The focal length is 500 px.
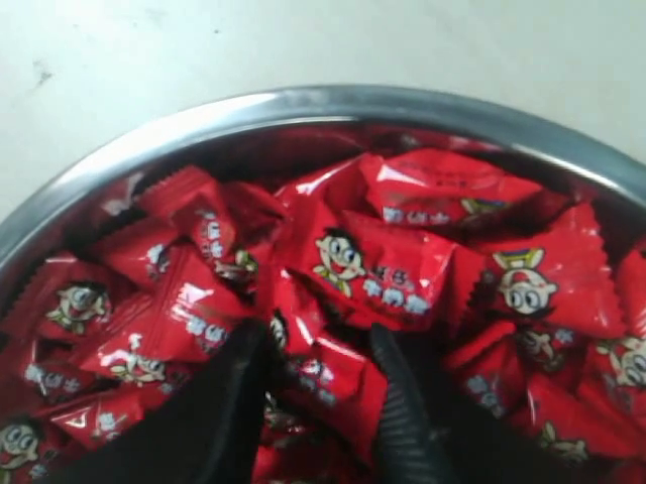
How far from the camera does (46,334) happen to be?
0.443 feet

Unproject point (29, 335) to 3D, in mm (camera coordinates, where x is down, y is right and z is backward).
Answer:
(31, -78, -135)

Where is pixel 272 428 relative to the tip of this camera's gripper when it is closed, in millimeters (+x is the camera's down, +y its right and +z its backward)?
(18, -11, -1)

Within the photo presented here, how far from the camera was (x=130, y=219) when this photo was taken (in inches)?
5.20

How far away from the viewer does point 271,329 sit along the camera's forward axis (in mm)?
110

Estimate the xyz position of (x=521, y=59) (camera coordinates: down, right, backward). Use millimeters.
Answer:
(-44, 54, -136)

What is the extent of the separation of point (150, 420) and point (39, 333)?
80 mm

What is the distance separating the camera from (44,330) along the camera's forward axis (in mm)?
135

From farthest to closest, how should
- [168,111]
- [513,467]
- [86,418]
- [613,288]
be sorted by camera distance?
[168,111] → [86,418] → [613,288] → [513,467]

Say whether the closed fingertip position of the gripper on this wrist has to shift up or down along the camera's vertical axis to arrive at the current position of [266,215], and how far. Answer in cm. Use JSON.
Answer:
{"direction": "up", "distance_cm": 3.3}

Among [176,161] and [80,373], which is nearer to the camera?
[176,161]

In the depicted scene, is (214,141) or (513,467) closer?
(513,467)

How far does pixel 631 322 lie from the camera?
4.13 inches

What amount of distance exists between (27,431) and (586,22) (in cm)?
18.2

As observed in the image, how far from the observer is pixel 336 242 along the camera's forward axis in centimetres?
11.7

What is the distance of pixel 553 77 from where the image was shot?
0.135 m

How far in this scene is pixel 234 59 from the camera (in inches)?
5.89

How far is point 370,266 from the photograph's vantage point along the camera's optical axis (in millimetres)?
112

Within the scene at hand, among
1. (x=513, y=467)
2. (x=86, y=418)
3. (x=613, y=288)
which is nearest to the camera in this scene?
(x=513, y=467)

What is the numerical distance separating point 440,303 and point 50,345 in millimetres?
106

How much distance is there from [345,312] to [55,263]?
0.246 feet

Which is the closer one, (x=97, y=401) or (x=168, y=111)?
(x=97, y=401)

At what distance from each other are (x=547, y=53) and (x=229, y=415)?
0.121 m

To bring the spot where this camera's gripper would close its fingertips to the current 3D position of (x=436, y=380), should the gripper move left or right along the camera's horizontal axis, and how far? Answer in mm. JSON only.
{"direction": "right", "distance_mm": 21}

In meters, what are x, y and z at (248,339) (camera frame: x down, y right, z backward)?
(0.024, -0.015, -0.101)

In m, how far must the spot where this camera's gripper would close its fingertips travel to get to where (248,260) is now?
0.028
